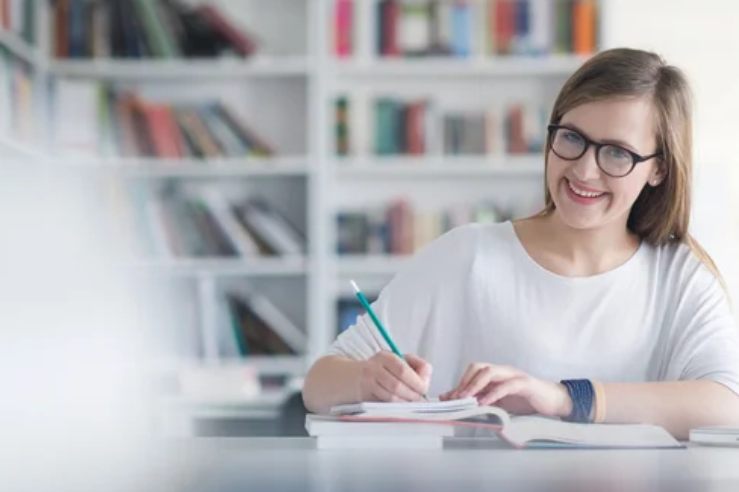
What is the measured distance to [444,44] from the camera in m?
4.84

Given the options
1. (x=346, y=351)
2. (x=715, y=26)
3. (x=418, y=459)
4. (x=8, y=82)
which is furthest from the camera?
(x=715, y=26)

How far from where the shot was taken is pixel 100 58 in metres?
4.90

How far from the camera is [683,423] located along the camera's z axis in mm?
1463

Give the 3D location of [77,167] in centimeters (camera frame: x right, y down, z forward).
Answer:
(-115, -31, 487)

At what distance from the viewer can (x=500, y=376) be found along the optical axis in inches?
54.4

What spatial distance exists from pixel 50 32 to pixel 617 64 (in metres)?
3.73

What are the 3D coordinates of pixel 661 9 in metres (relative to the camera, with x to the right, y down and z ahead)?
(1.63, -1.32, 6.90)

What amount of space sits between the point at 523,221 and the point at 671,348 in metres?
0.28

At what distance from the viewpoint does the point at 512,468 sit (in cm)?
100

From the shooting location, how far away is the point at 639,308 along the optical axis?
1.69m

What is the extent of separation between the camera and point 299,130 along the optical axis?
5016 mm

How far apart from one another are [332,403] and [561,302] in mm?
377

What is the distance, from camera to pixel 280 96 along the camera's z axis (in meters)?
5.01

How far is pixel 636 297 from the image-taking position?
1.70 metres

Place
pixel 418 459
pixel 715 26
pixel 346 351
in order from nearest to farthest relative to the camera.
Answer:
1. pixel 418 459
2. pixel 346 351
3. pixel 715 26

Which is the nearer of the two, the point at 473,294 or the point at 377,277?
the point at 473,294

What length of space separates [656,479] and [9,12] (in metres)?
4.08

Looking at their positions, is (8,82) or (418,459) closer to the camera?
(418,459)

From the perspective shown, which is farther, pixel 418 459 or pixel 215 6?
pixel 215 6

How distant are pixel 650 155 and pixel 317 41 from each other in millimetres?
3353

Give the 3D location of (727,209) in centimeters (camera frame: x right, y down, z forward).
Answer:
(232, -24, 798)

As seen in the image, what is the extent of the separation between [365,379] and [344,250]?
344 cm
